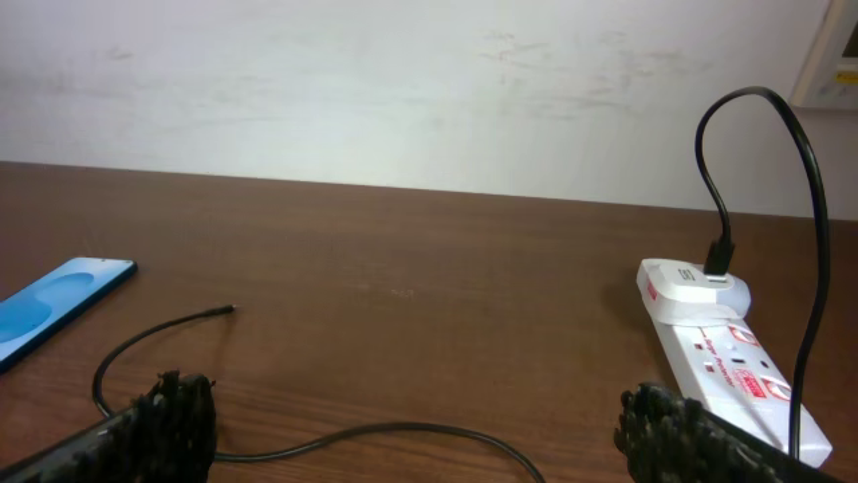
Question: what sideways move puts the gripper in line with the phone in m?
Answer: left by 0.334

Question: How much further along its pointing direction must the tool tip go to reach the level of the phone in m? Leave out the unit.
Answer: 0.246

